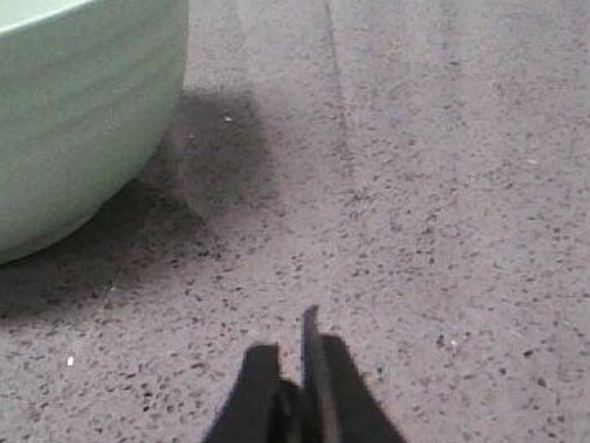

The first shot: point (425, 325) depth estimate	0.241m.
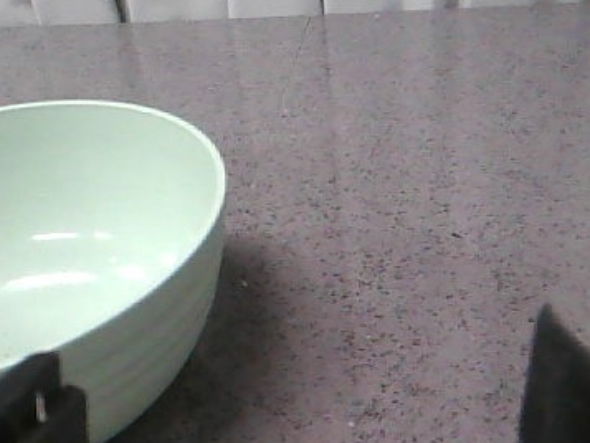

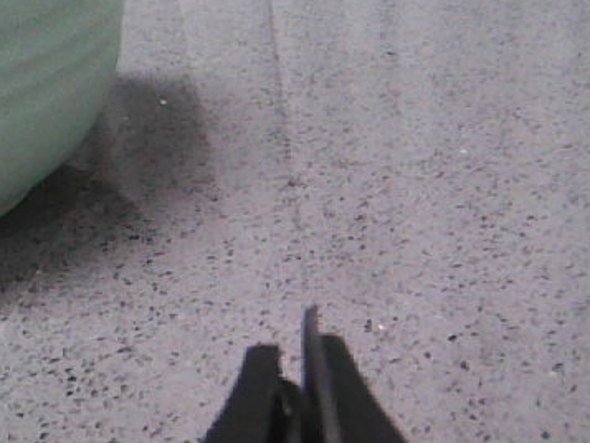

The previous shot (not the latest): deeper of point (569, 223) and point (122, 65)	Point (122, 65).
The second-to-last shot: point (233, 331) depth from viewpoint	0.395m.
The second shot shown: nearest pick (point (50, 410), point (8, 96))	Point (50, 410).
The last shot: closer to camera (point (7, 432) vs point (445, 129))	Point (7, 432).
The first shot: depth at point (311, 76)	0.425m.
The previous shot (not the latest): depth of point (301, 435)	0.338m.
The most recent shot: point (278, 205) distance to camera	0.295m.
